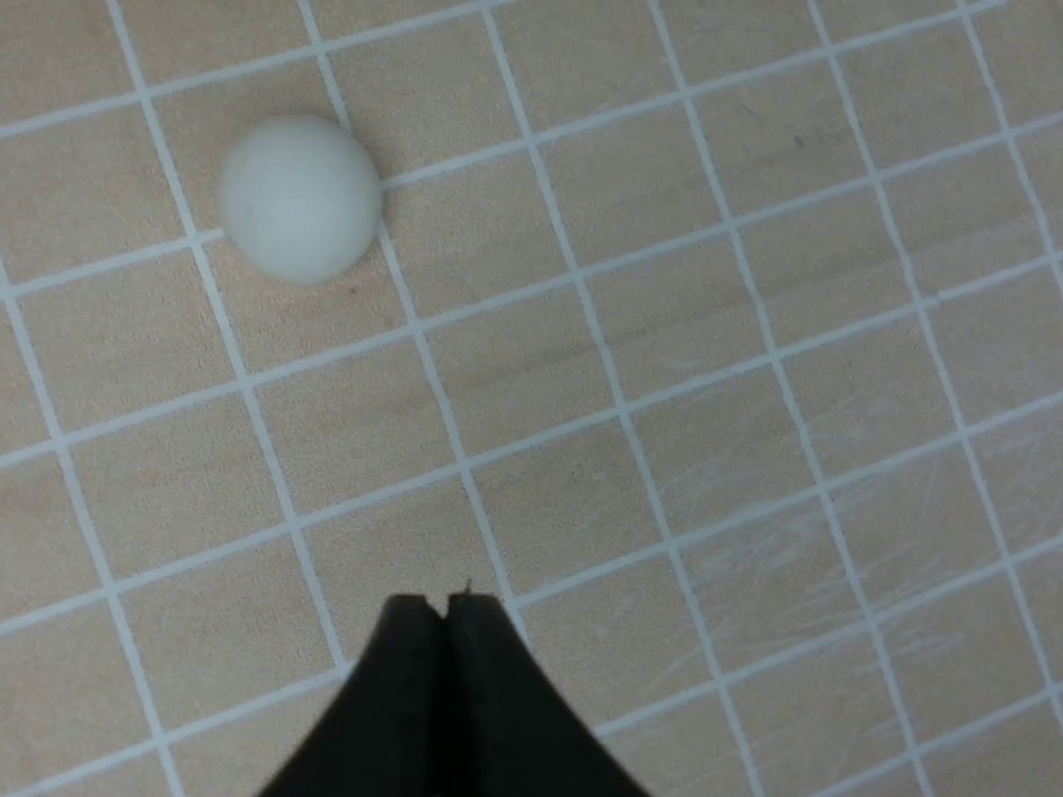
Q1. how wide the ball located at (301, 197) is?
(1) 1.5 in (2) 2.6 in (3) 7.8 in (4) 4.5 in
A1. 1

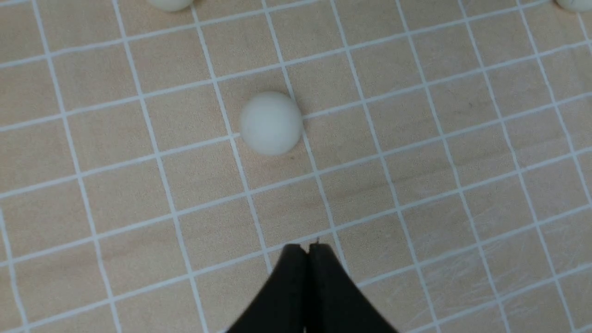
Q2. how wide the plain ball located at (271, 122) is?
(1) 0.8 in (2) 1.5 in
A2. 2

